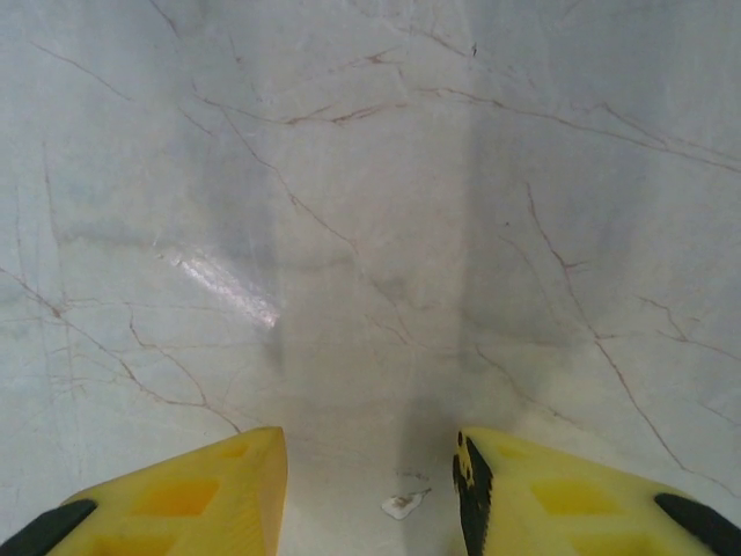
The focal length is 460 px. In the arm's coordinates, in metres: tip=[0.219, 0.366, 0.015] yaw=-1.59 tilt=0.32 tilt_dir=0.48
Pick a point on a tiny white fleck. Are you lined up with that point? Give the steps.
Tiny white fleck: at (403, 504)
Going straight down, the gripper lands at: (374, 444)
Offset right in the picture: about 0.006 m
Offset up in the picture: about -0.014 m
Picture right, in the arm's axes = (cos(yaw), sin(yaw)) = (cos(-1.59), sin(-1.59)) = (-0.019, -1.000)
Picture up, in the arm's axes = (-sin(yaw), cos(yaw)) = (1.000, -0.019)
Move = offset right * picture right + offset up * picture up = 0.006 * (-0.019, -1.000) + (-0.014) * (1.000, -0.019) = (-0.014, -0.006) m
New position = tip + move = (0.219, 0.366) + (-0.014, -0.006) = (0.205, 0.360) m
Length of the move = sqrt((-0.014)^2 + (-0.006)^2) = 0.015 m
Lined up (within 0.02 m)? 0.015 < 0.02, so yes
